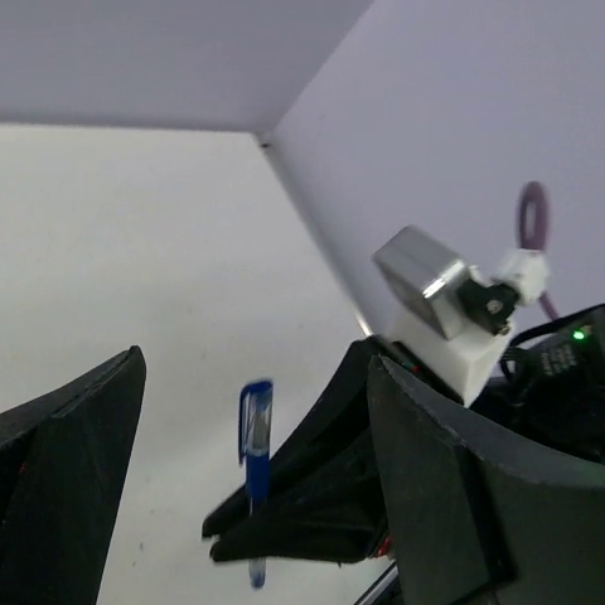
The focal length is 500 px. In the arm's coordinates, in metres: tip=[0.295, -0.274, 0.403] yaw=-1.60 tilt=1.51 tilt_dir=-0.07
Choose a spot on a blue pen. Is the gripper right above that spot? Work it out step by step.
Blue pen: at (256, 396)
Going straight down, the gripper lands at: (10, 545)
Error right in the picture ≈ 0.023 m
Error up in the picture ≈ 0.009 m
Picture right, in the arm's axes = (cos(yaw), sin(yaw)) = (cos(-1.60), sin(-1.60)) = (-0.029, -1.000)
Picture up, in the arm's axes = (-sin(yaw), cos(yaw)) = (1.000, -0.029)
Move = error right × picture right + error up × picture up = 0.023 × (-0.029, -1.000) + 0.009 × (1.000, -0.029) = (0.008, -0.023) m
Goal = tip + move = (0.295, -0.274) + (0.008, -0.023) = (0.303, -0.297) m
Length of the move = √(0.008² + (-0.023)²) = 0.024 m
Lined up (within 0.02 m)? 0.024 ≥ 0.02, so no
